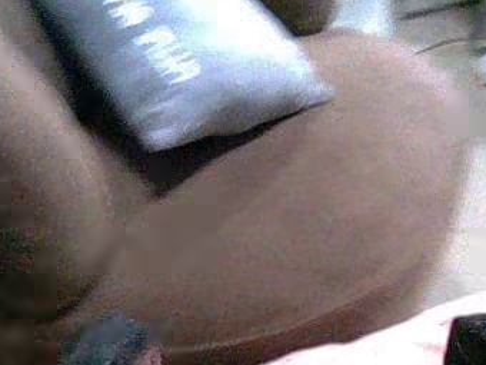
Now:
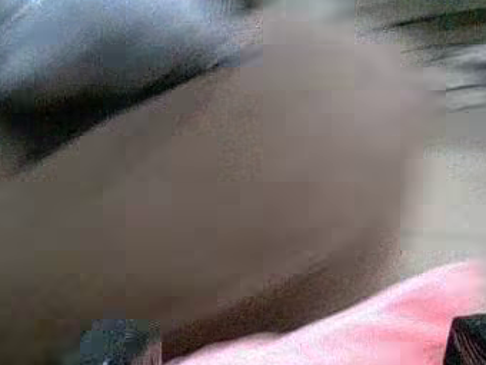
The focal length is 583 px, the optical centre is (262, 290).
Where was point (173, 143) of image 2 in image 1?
[270, 185]
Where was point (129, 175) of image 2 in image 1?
[238, 212]
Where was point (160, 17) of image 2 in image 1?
[263, 84]
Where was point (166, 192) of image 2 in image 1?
[267, 229]
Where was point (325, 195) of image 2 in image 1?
[386, 231]
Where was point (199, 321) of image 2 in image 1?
[294, 331]
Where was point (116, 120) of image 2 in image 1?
[222, 161]
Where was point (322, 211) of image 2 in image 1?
[383, 244]
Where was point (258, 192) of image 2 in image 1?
[335, 230]
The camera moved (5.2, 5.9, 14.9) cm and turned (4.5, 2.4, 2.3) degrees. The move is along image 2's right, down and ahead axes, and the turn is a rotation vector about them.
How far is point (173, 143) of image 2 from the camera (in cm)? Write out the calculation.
Match in image 1: (270, 185)
Lens distortion: small
With the camera's turn undone = (270, 185) rotated by (-4.5, -2.4, -2.3) degrees = (242, 232)
Parallax in y = 232 − 143 = 89 px
Pixels from centre = 232 − 290 = -58 px
Depth = (focal length × move down − pixels from centre × move ahead) / parallax = (583 × 5.9 − (-58) × 14.9) / 89 = (3439.7 − (-864.2)) / 89 = 4303.9 / 89 = 48.4 cm
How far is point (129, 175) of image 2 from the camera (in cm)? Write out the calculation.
Match in image 1: (238, 212)
Lens distortion: small
With the camera's turn undone = (238, 212) rotated by (-4.5, -2.4, -2.3) degrees = (212, 260)
Parallax in y = 260 − 175 = 85 px
Pixels from centre = 260 − 290 = -30 px
Depth = (focal length × move down − pixels from centre × move ahead) / parallax = (583 × 5.9 − (-30) × 14.9) / 85 = (3439.7 − (-447)) / 85 = 3886.7 / 85 = 45.7 cm
